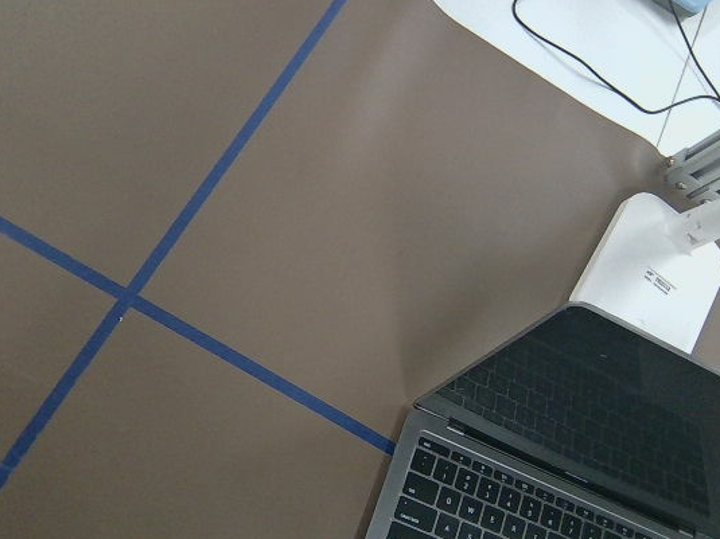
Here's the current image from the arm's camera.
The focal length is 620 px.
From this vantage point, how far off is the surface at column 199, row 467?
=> 17.4 in
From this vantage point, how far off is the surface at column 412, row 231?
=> 21.4 in
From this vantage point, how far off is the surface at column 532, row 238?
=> 22.7 in
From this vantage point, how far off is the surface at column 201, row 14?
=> 21.8 in
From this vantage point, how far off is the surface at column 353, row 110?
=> 22.3 in
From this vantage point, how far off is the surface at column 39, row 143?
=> 18.9 in
